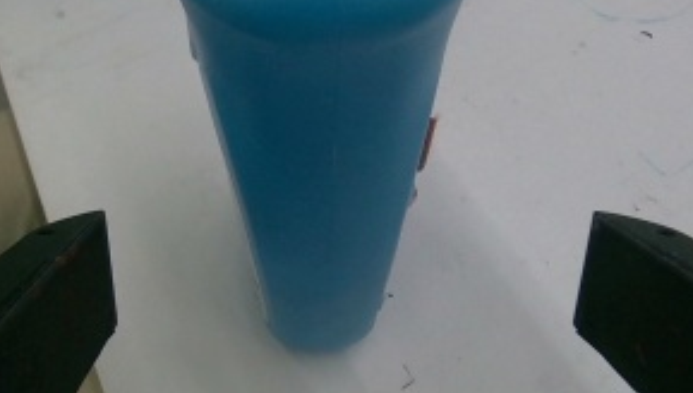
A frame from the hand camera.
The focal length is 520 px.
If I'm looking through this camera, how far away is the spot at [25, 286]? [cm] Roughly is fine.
about 7 cm
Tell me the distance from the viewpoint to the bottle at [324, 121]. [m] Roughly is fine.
about 0.08 m
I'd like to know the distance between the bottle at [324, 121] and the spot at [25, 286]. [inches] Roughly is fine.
about 2 in
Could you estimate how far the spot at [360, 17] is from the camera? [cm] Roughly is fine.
about 6 cm
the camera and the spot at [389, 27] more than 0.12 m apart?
nope
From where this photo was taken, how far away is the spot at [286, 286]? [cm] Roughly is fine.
about 14 cm
